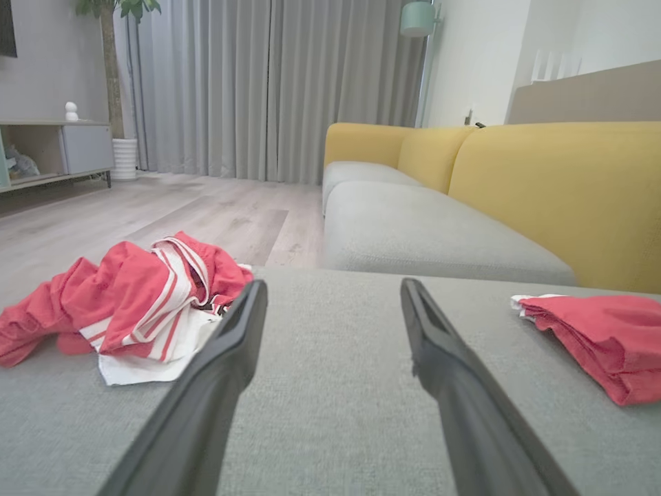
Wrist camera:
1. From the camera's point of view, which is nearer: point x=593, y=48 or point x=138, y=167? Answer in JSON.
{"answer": "point x=593, y=48"}
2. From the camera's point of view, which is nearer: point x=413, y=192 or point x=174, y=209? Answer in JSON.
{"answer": "point x=413, y=192"}
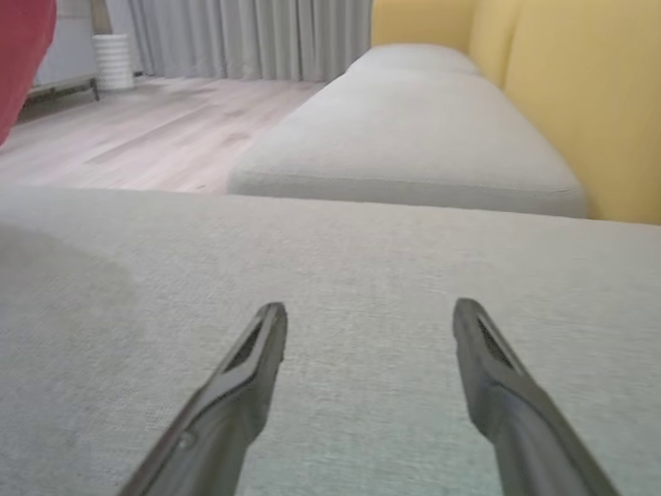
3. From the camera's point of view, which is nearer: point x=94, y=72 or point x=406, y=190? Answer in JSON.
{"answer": "point x=406, y=190"}
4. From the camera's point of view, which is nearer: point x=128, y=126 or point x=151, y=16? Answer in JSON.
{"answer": "point x=128, y=126"}
